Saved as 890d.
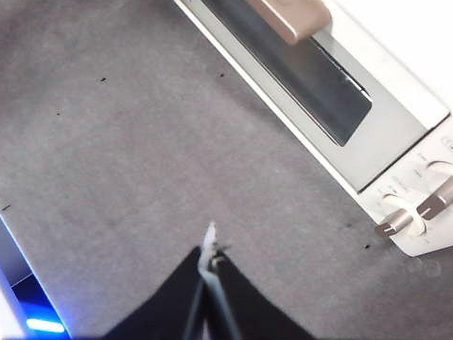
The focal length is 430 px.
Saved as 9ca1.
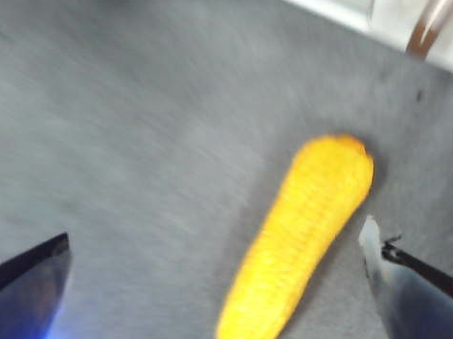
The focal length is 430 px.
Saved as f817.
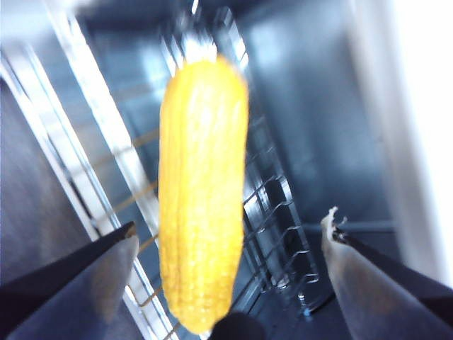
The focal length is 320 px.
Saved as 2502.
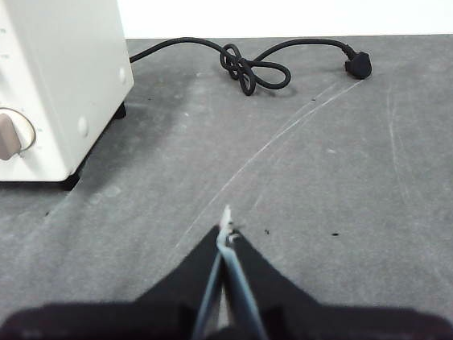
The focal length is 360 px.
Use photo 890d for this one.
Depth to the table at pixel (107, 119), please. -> 42 centimetres
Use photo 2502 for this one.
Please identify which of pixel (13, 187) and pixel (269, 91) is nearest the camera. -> Pixel (13, 187)
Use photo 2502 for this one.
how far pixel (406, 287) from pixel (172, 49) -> 56 centimetres
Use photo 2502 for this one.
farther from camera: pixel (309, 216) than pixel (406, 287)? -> Yep
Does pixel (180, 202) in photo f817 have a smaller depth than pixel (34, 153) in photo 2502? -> Yep
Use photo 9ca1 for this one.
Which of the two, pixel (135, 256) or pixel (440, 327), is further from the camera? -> Pixel (135, 256)
